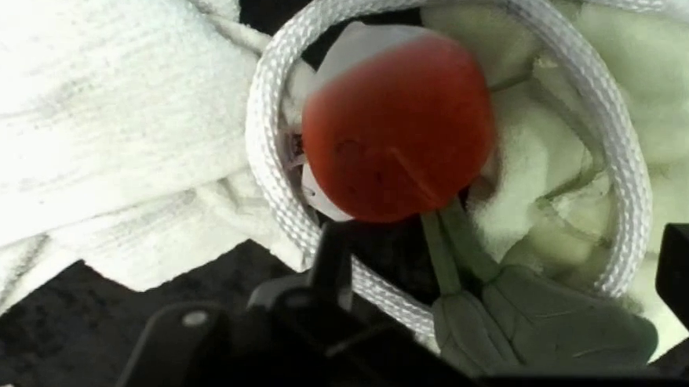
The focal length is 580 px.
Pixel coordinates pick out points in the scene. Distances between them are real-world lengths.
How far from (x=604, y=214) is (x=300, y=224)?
129 millimetres

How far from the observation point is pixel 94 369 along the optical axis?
308mm

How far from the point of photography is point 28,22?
22.0cm

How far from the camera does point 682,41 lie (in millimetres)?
203

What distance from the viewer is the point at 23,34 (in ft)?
0.726

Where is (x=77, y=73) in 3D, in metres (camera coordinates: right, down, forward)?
(-0.102, -0.047, 0.229)

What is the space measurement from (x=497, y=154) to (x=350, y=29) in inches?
3.22

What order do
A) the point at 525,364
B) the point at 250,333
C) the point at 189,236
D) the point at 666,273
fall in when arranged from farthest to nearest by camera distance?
the point at 189,236
the point at 525,364
the point at 666,273
the point at 250,333

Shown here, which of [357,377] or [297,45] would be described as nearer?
[357,377]

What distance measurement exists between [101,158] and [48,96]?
1.23 inches

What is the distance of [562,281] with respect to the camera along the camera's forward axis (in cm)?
24.3

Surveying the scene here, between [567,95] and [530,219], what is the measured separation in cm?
5.4

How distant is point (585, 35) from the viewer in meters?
0.216

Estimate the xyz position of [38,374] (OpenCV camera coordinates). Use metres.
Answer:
(-0.152, 0.090, 0.309)

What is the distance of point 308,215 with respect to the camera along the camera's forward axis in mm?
262

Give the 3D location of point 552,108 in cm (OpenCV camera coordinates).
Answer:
(8.5, -3.5, 22.7)

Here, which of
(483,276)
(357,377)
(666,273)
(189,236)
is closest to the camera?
(357,377)

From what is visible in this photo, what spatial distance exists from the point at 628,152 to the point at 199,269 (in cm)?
20.4

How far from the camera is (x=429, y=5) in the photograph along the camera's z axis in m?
0.252

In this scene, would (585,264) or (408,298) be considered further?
(408,298)

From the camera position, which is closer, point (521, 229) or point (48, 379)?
point (521, 229)

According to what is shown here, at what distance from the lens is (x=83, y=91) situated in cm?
23.3

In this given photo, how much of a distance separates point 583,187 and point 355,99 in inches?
3.97
